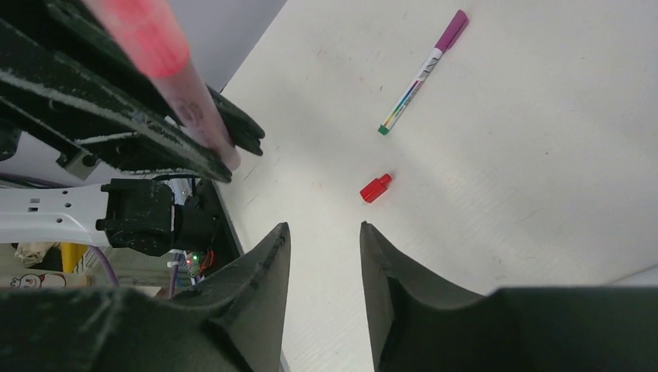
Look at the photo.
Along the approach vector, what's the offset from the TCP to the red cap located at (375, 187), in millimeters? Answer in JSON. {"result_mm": 131}
